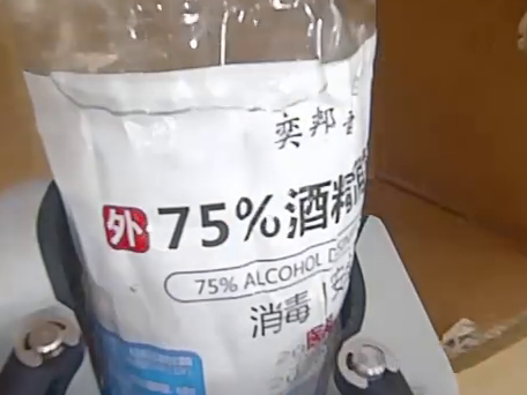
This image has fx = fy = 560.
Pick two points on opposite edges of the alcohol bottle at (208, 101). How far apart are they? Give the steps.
Actual span: about 5.4 cm
Opposite edges: (31, 101), (370, 101)
Span in pixels = 370 - 31 = 339 px
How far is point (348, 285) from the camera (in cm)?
11.1
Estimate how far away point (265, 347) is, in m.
0.10
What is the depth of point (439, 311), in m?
0.22
